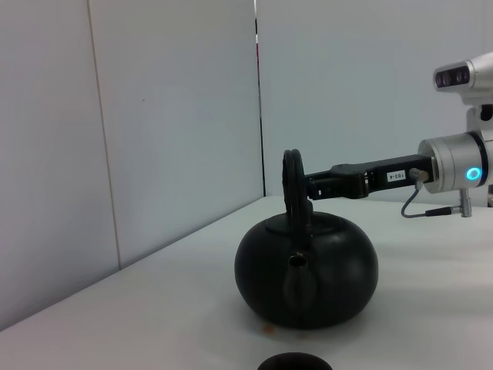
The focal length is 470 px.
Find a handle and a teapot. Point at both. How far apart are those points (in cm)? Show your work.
Handle: pixel (293, 180), depth ≈ 41.0 cm
Teapot: pixel (307, 269), depth ≈ 39.8 cm
Difference across the image ≈ 7.6 cm
Depth difference = 41.0 − 39.8 = 1.2 cm
Total distance = √(difference across the image² + depth difference²) = √(7.6² + 1.2²) = 7.7 cm
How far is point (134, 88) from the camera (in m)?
0.618
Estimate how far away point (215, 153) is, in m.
0.793
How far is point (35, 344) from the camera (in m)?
0.436
